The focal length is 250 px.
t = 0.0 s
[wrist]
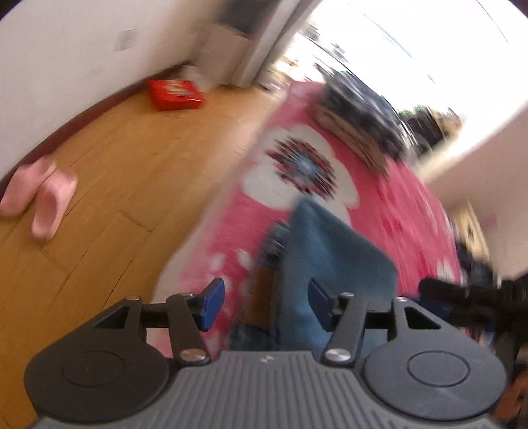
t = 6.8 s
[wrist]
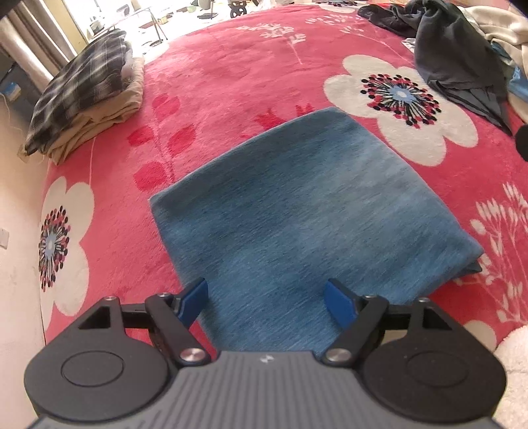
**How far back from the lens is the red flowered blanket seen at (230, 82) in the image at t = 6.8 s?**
35.4cm

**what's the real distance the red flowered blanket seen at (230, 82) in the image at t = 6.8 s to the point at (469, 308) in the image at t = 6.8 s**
45.4cm

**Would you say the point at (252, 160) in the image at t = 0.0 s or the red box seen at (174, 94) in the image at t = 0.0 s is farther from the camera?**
The red box seen at (174, 94) in the image at t = 0.0 s

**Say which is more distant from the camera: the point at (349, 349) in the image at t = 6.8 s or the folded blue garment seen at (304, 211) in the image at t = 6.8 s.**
The folded blue garment seen at (304, 211) in the image at t = 6.8 s

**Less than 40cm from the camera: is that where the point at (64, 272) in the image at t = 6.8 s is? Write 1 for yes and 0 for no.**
1

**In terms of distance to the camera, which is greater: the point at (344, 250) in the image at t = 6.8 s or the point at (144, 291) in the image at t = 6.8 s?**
The point at (144, 291) in the image at t = 6.8 s

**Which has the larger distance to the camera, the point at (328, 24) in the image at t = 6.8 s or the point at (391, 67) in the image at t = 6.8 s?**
The point at (328, 24) in the image at t = 6.8 s

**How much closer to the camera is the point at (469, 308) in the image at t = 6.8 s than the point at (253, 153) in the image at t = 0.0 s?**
23.3cm

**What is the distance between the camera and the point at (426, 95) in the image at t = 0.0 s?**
203.3cm

